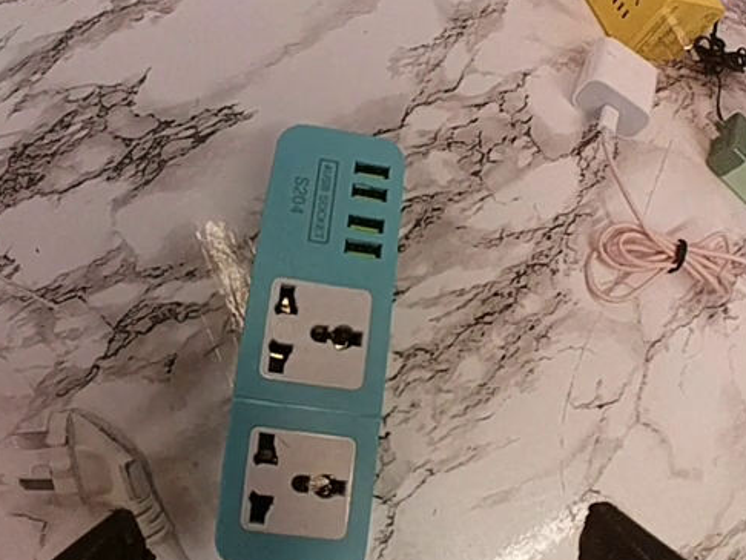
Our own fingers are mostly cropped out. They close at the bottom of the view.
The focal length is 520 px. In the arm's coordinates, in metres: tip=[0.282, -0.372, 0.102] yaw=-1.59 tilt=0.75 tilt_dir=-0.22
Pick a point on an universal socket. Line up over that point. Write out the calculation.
Universal socket: at (298, 494)
Going straight down, the gripper lands at: (327, 502)
Offset right in the image: about -0.009 m
Offset up in the image: about 0.002 m
Image right, in the arm's axes = (cos(yaw), sin(yaw)) = (cos(-1.59), sin(-1.59)) = (-0.019, -1.000)
Image up, in the arm's axes = (-sin(yaw), cos(yaw)) = (1.000, -0.019)
Move = offset right * image right + offset up * image up = -0.009 * (-0.019, -1.000) + 0.002 * (1.000, -0.019) = (0.002, 0.009) m
Target = tip + move = (0.282, -0.372) + (0.002, 0.009) = (0.284, -0.363) m
Length of the move = sqrt(0.002^2 + 0.009^2) = 0.009 m
Lined up to begin with (within 0.02 m)? 0.009 < 0.02, so yes
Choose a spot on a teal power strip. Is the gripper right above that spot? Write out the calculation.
Teal power strip: at (303, 447)
Going straight down, the gripper lands at: (327, 502)
Offset right in the image: about -0.008 m
Offset up in the image: about 0.018 m
Image right, in the arm's axes = (cos(yaw), sin(yaw)) = (cos(-1.59), sin(-1.59)) = (-0.019, -1.000)
Image up, in the arm's axes = (-sin(yaw), cos(yaw)) = (1.000, -0.019)
Move = offset right * image right + offset up * image up = -0.008 * (-0.019, -1.000) + 0.018 * (1.000, -0.019) = (0.018, 0.008) m
Target = tip + move = (0.282, -0.372) + (0.018, 0.008) = (0.300, -0.364) m
Length of the move = sqrt(0.018^2 + 0.008^2) = 0.01970 m
Lined up (within 0.02 m)? 0.01970 < 0.02, so yes
